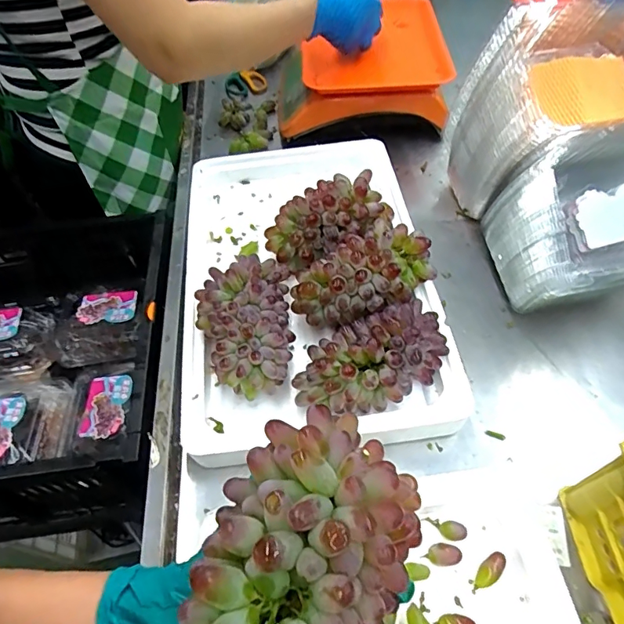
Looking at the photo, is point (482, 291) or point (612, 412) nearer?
point (612, 412)

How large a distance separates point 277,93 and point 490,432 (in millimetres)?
737

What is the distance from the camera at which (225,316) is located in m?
0.490

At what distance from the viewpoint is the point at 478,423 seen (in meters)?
0.517

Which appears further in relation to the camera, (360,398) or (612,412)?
(612,412)

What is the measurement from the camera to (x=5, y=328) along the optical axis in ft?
2.530

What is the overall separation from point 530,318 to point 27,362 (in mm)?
787

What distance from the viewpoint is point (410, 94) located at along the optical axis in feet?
2.474

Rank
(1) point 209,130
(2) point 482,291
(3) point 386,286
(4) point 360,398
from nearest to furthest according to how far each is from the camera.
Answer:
1. (4) point 360,398
2. (3) point 386,286
3. (2) point 482,291
4. (1) point 209,130

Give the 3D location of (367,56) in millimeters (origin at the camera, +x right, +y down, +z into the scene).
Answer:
(98, -455, 819)

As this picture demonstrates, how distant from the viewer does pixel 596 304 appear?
0.588 metres

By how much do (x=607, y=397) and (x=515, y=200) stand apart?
25.5 cm

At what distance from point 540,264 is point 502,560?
308mm

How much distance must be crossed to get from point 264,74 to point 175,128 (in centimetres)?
30.4

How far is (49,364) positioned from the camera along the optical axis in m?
0.793

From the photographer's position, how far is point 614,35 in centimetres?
54.9

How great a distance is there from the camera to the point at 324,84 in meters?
0.730

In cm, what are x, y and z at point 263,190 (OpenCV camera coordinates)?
(-7.9, -19.7, 74.4)

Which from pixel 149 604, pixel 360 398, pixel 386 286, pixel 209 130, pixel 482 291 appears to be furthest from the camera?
pixel 209 130

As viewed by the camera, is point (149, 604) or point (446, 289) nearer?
point (149, 604)

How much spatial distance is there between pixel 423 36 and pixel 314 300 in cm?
67.5

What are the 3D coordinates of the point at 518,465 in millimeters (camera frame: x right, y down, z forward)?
(220, 163, 491)

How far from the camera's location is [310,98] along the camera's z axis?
2.528ft
